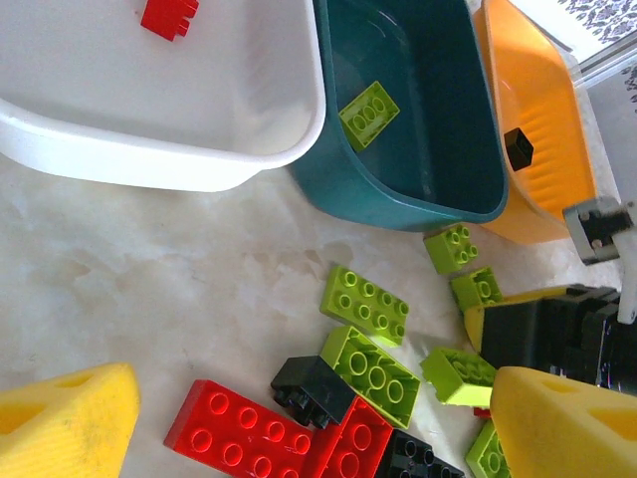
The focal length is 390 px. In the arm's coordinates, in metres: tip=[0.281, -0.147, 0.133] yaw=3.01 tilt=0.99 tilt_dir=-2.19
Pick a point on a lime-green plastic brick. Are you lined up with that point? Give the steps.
Lime-green plastic brick: at (372, 372)
Spot straight below the gripper: (169, 389)
Error right in the picture: about 0.115 m
Error up in the picture: about 0.011 m
Picture right, in the arm's axes = (cos(yaw), sin(yaw)) = (cos(3.01), sin(3.01)) = (-0.991, 0.131)
Picture up, in the arm's axes = (-sin(yaw), cos(yaw)) = (-0.131, -0.991)
Move = error right * picture right + error up * picture up = 0.115 * (-0.991, 0.131) + 0.011 * (-0.131, -0.991) = (-0.115, 0.004) m
Target = tip + move = (0.281, -0.147) + (-0.115, 0.004) = (0.166, -0.143) m
Length of the move = sqrt((-0.115)^2 + 0.004^2) = 0.115 m
Lined up (within 0.02 m)? 0.115 >= 0.02, so no
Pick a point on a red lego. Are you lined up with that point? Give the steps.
Red lego: at (345, 450)
Spot straight below the gripper: (169, 389)
Error right in the picture: about 0.090 m
Error up in the picture: about -0.029 m
Picture right, in the arm's axes = (cos(yaw), sin(yaw)) = (cos(3.01), sin(3.01)) = (-0.991, 0.131)
Picture up, in the arm's axes = (-sin(yaw), cos(yaw)) = (-0.131, -0.991)
Move = error right * picture right + error up * picture up = 0.090 * (-0.991, 0.131) + (-0.029) * (-0.131, -0.991) = (-0.085, 0.041) m
Target = tip + move = (0.281, -0.147) + (-0.085, 0.041) = (0.196, -0.106) m
Length of the move = sqrt((-0.085)^2 + 0.041^2) = 0.094 m
Lined up (within 0.02 m)? 0.094 >= 0.02, so no
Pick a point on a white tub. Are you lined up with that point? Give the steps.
White tub: at (106, 102)
Spot straight below the gripper: (169, 389)
Error right in the picture: about -0.054 m
Error up in the picture: about 0.141 m
Picture right, in the arm's axes = (cos(yaw), sin(yaw)) = (cos(3.01), sin(3.01)) = (-0.991, 0.131)
Picture up, in the arm's axes = (-sin(yaw), cos(yaw)) = (-0.131, -0.991)
Move = error right * picture right + error up * picture up = -0.054 * (-0.991, 0.131) + 0.141 * (-0.131, -0.991) = (0.035, -0.147) m
Target = tip + move = (0.281, -0.147) + (0.035, -0.147) = (0.316, -0.294) m
Length of the move = sqrt(0.035^2 + (-0.147)^2) = 0.151 m
Lined up (within 0.02 m)? 0.151 >= 0.02, so no
